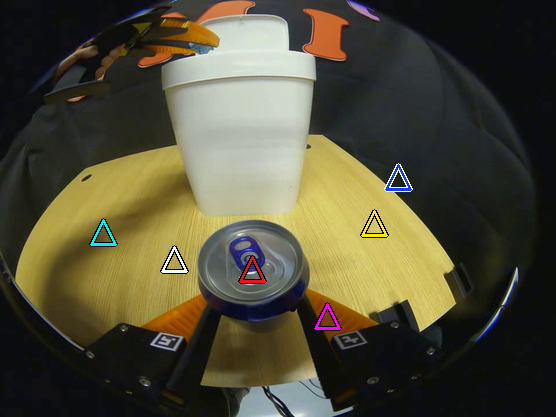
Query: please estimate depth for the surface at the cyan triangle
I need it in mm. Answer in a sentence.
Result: The camera is separated from the surface at the cyan triangle by 213 mm.
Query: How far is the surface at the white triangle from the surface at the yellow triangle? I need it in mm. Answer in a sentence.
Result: In the real scene, the surface at the white triangle and the surface at the yellow triangle are separated by 308 mm, point to point.
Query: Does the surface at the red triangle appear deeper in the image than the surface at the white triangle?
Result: no
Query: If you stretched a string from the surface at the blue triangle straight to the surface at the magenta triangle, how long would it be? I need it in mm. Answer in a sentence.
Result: A string stretched from the surface at the blue triangle to the surface at the magenta triangle would measure 755 mm.
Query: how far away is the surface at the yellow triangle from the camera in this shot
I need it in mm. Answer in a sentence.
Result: The distance from the camera to the surface at the yellow triangle is 280 mm.
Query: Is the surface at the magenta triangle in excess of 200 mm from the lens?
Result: no
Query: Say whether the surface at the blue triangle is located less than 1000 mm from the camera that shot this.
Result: yes
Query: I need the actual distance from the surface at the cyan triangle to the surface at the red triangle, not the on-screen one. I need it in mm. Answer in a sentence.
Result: The vector from the surface at the cyan triangle to the surface at the red triangle has a length of 314 mm.
